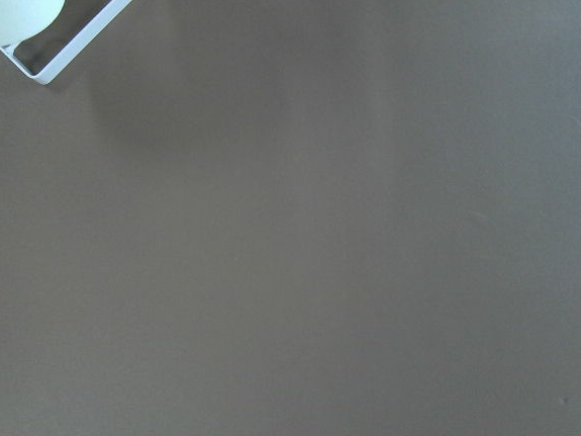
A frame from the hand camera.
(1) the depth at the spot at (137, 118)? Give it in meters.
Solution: 0.307 m
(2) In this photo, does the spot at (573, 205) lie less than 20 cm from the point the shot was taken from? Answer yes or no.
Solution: no
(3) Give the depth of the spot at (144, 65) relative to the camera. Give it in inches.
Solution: 12.1 in
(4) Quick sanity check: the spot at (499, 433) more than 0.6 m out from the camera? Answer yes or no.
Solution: no
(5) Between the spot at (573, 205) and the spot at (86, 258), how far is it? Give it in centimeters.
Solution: 32.6 cm
